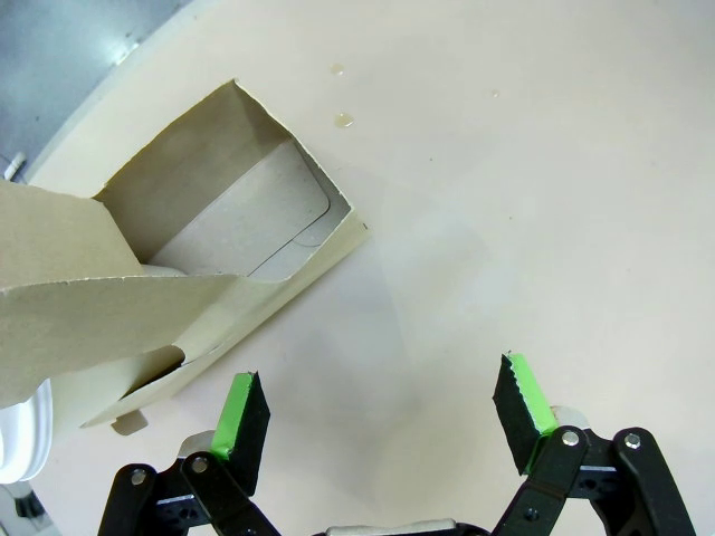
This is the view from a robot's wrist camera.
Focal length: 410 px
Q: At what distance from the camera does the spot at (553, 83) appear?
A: about 22.9 centimeters
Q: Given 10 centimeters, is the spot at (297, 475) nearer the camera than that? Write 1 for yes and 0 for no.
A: 0
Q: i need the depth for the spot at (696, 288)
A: about 20.8 centimeters
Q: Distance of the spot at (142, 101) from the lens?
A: about 27.2 centimeters
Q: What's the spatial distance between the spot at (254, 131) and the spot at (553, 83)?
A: about 19.7 centimeters
